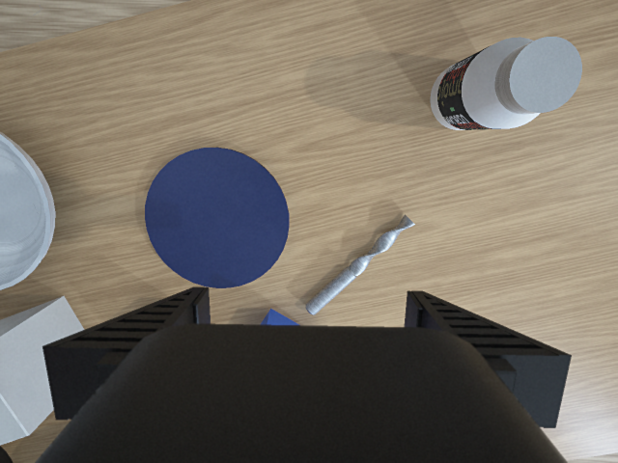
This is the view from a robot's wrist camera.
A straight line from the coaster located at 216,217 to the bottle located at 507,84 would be 7 inches long.
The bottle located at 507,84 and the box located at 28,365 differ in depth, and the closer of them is the bottle.
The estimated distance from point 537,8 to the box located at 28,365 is 15 inches.
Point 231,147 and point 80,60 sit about 4 inches from each other.
